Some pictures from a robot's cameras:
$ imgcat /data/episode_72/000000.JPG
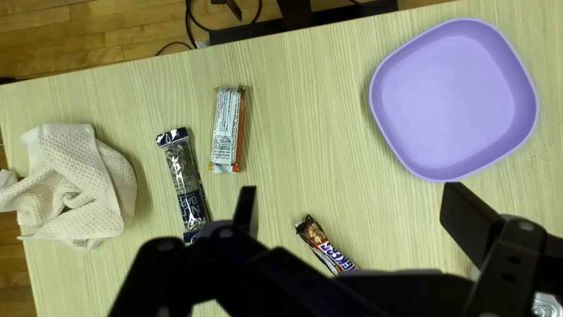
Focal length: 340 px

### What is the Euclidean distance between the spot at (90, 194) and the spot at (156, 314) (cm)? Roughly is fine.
around 45 cm

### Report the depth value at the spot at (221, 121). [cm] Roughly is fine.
around 47 cm

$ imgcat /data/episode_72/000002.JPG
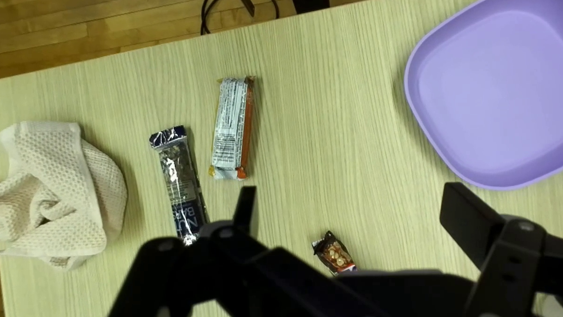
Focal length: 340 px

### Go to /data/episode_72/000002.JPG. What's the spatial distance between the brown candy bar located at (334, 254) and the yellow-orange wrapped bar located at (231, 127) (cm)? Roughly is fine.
around 18 cm

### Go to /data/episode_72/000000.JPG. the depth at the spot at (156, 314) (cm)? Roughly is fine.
around 8 cm

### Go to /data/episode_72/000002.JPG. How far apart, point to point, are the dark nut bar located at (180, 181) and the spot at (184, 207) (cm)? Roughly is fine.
around 3 cm

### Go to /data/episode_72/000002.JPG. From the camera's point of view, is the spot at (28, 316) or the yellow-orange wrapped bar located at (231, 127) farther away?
the spot at (28, 316)

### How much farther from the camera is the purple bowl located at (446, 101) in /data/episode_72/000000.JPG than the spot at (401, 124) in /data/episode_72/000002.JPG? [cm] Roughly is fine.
7 cm

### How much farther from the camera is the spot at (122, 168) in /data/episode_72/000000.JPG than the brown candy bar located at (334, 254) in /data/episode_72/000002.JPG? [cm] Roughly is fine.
11 cm

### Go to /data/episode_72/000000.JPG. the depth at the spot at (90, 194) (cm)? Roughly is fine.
around 47 cm

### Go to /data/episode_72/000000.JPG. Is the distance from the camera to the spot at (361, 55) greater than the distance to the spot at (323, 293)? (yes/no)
yes

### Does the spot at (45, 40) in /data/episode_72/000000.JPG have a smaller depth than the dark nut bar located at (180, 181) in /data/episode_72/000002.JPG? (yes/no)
no

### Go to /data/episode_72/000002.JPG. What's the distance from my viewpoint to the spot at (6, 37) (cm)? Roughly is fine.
around 134 cm

